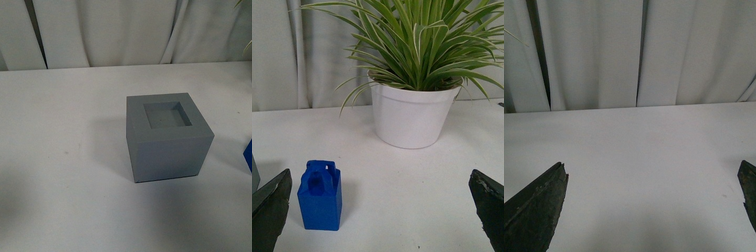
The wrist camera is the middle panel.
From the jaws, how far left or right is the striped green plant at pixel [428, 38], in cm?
Right by 10 cm.
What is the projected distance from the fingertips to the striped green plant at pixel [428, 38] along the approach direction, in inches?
Approx. 11 in.
